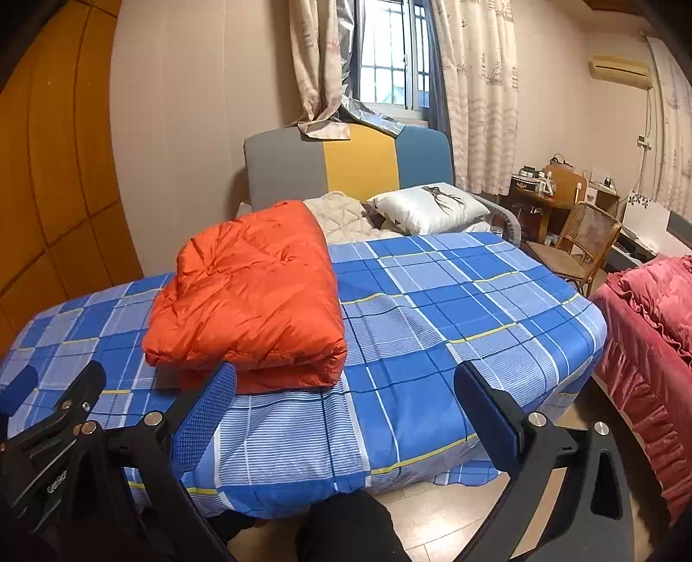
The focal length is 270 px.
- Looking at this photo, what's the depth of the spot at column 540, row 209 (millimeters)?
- about 1441 millimeters
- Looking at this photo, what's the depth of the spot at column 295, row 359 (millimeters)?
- about 275 millimeters
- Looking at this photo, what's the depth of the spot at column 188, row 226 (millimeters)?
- about 1418 millimeters
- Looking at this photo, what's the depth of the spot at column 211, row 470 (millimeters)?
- about 223 millimeters
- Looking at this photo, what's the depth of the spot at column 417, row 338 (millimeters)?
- about 414 millimeters
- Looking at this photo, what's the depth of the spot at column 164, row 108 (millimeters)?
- about 997 millimeters
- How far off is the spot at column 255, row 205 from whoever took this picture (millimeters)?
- about 1143 millimeters
